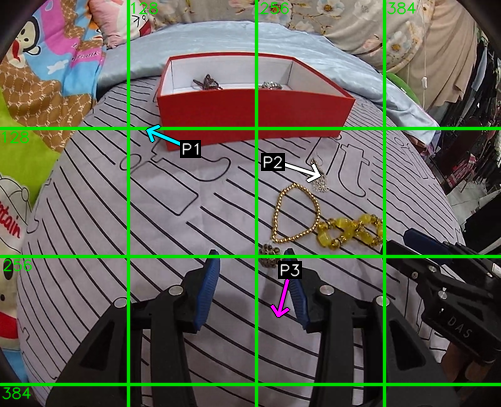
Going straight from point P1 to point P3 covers ten inches.
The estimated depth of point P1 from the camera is eight inches.
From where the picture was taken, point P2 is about eight inches away.
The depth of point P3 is five inches.
